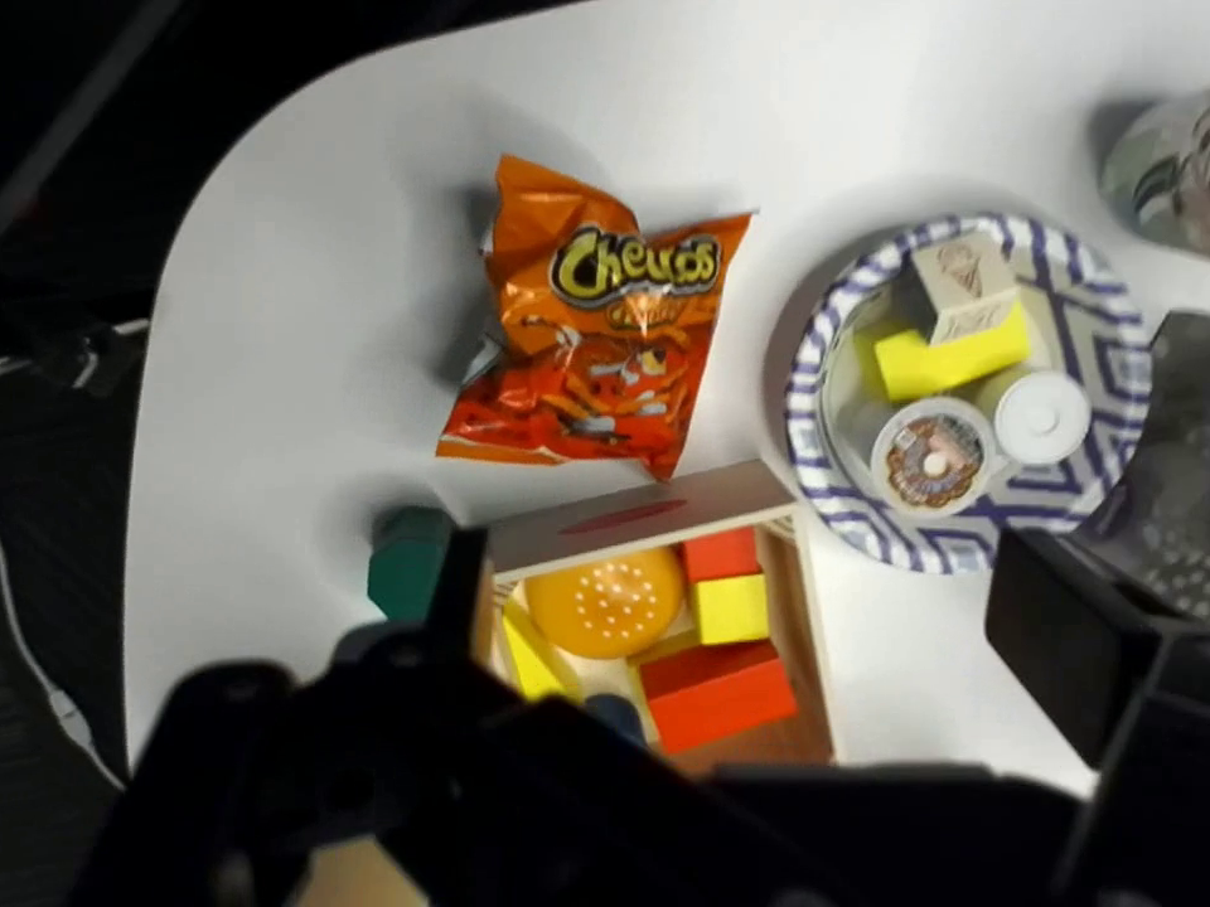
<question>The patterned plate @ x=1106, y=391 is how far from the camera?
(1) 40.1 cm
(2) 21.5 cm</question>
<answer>(1)</answer>
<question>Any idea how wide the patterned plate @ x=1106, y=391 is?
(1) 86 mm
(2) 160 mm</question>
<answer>(2)</answer>
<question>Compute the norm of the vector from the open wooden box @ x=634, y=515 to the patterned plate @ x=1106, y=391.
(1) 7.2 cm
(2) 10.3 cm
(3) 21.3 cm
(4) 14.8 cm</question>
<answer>(3)</answer>
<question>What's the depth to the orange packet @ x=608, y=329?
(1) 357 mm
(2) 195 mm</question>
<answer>(1)</answer>
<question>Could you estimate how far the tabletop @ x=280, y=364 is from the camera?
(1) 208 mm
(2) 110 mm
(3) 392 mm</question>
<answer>(3)</answer>
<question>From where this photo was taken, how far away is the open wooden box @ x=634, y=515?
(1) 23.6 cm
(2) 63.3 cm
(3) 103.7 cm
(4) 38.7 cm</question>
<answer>(4)</answer>
